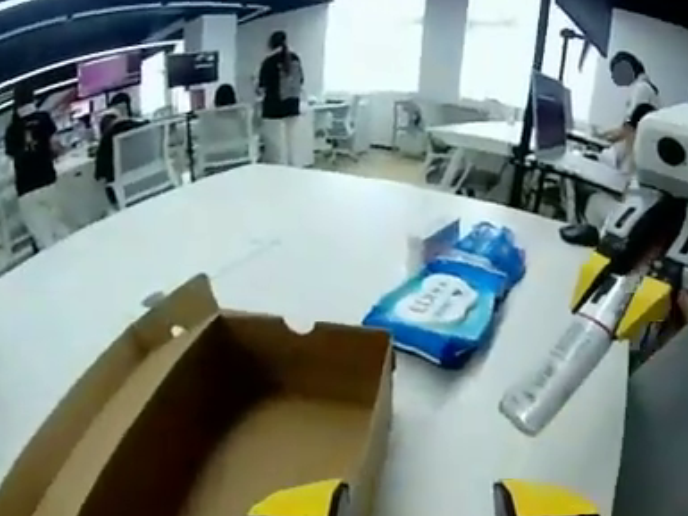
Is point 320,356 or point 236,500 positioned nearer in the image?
point 236,500

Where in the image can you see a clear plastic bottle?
[562,375]

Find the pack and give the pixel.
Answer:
(449, 290)

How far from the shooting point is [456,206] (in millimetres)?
818

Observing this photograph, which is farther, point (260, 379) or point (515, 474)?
point (260, 379)

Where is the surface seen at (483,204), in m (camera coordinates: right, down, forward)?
(0.320, -0.132, 0.838)

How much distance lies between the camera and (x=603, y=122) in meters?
3.505

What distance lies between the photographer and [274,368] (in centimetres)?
32.1

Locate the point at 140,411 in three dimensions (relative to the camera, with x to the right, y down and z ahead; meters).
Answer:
(-0.144, 0.094, 0.215)

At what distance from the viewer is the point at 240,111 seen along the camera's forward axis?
306.1 cm

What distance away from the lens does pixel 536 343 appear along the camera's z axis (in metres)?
0.384

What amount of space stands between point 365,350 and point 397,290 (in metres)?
0.157

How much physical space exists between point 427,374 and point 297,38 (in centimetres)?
643.7

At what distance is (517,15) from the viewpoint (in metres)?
3.786

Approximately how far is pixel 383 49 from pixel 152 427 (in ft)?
18.537

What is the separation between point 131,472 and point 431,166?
2.499m

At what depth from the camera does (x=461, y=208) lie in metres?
0.809

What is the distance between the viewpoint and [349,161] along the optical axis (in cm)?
458.0

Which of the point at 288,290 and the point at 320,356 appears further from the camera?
the point at 288,290
